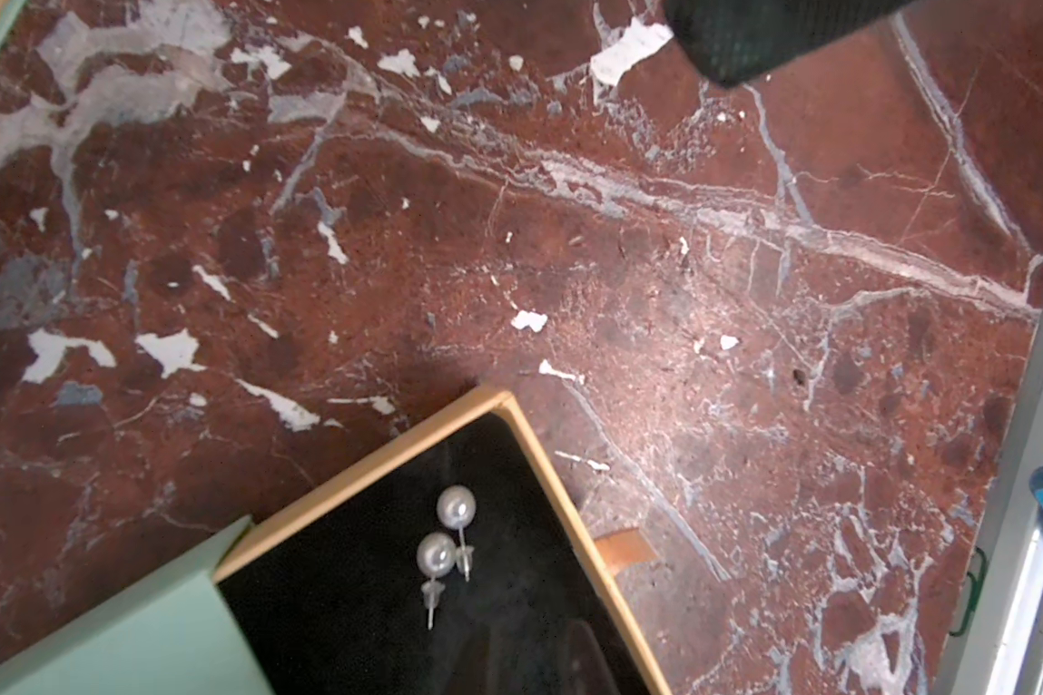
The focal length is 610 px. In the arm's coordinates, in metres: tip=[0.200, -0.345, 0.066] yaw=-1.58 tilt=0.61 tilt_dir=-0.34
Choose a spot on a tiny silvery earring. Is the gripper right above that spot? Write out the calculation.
Tiny silvery earring: at (453, 502)
Going straight down, the gripper lands at: (497, 589)
Offset right in the picture ≈ -0.010 m
Offset up in the picture ≈ 0.018 m
Picture right, in the arm's axes = (cos(yaw), sin(yaw)) = (cos(-1.58), sin(-1.58)) = (-0.009, -1.000)
Picture up, in the arm's axes = (-sin(yaw), cos(yaw)) = (1.000, -0.009)
Move = offset right * picture right + offset up * picture up = -0.010 * (-0.009, -1.000) + 0.018 * (1.000, -0.009) = (0.018, 0.010) m
New position = tip + move = (0.200, -0.345) + (0.018, 0.010) = (0.218, -0.335) m
Length of the move = sqrt(0.018^2 + 0.010^2) = 0.021 m
Lined up (within 0.02 m)? 0.021 >= 0.02, so no
